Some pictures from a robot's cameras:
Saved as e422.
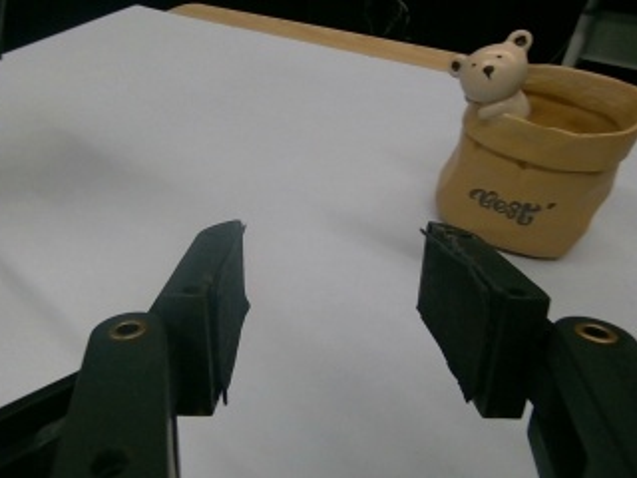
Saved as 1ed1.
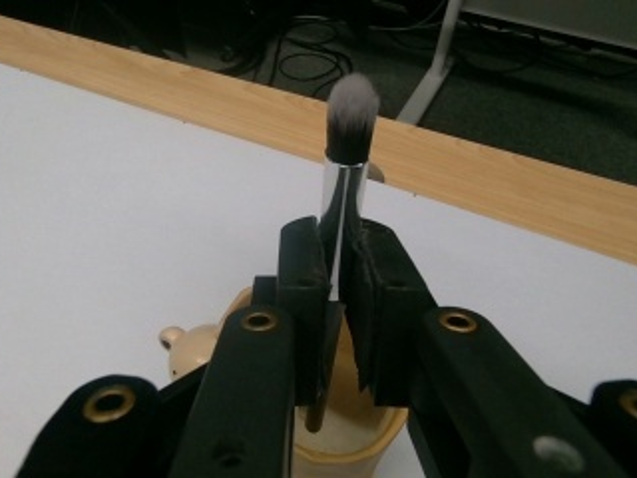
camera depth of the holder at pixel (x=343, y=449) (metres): 0.139
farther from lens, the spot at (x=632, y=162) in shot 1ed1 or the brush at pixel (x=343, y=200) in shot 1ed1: spot at (x=632, y=162) in shot 1ed1
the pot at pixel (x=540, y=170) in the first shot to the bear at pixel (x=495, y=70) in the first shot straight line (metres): 0.050
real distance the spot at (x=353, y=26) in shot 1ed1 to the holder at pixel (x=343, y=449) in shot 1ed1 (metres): 1.675
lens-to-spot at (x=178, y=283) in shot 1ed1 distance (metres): 0.266
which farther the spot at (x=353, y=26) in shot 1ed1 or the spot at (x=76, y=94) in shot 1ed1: spot at (x=353, y=26) in shot 1ed1
